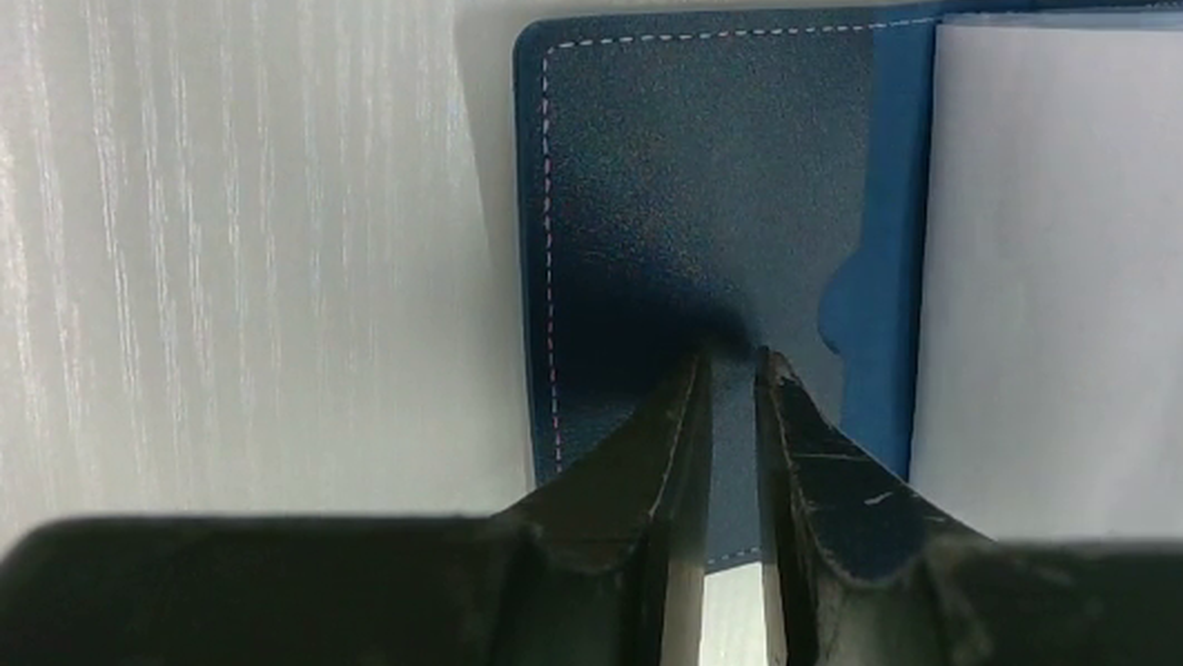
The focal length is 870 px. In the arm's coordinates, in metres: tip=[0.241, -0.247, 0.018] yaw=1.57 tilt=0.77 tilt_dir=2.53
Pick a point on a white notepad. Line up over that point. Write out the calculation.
White notepad: pixel (1141, 194)
Where the gripper would land: (726, 371)
Error right in the picture ≈ 0.056 m
Error up in the picture ≈ 0.031 m
Picture right, in the arm's axes = (cos(yaw), sin(yaw)) = (cos(1.57), sin(1.57)) = (0.001, 1.000)
Picture up, in the arm's axes = (-sin(yaw), cos(yaw)) = (-1.000, 0.001)
Move = error right · picture right + error up · picture up = 0.056 · (0.001, 1.000) + 0.031 · (-1.000, 0.001) = (-0.031, 0.056) m
Goal = tip + move = (0.241, -0.247) + (-0.031, 0.056) = (0.210, -0.191) m
Length of the move = √((-0.031)² + 0.056²) = 0.064 m
Lined up before moving (within 0.02 m)? 0.064 ≥ 0.02, so no
